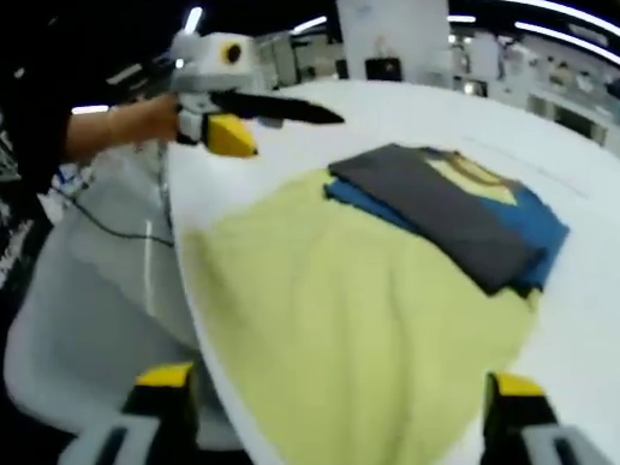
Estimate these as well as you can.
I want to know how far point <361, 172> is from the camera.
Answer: Point <361, 172> sits about 35.8cm away.
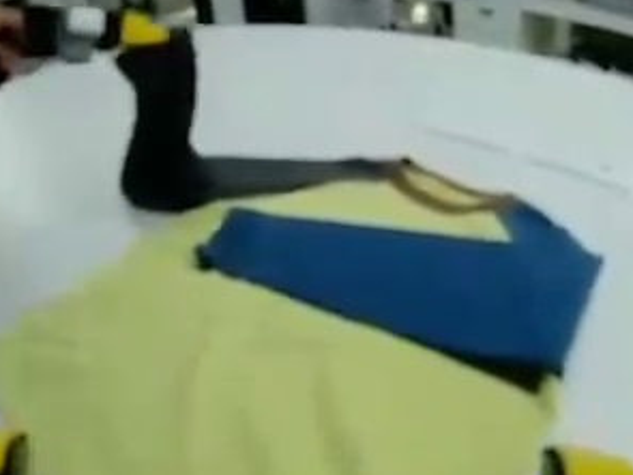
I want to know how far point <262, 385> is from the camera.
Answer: Point <262, 385> sits about 25.9cm away.
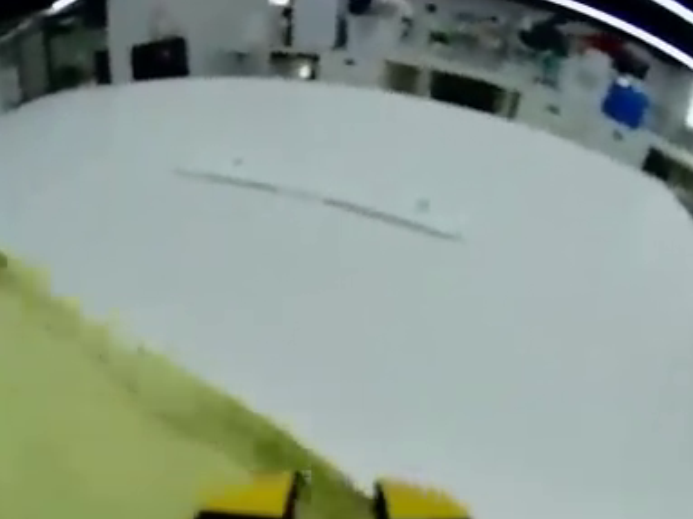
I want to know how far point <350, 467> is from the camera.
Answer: Point <350, 467> sits about 14.2cm away.
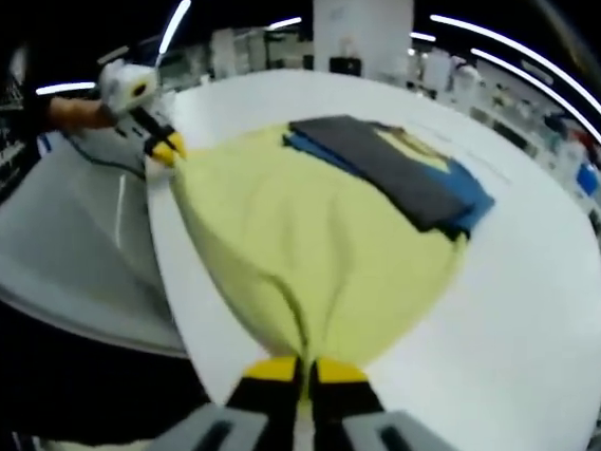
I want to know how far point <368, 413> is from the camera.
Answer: Point <368, 413> sits about 5.3cm away.
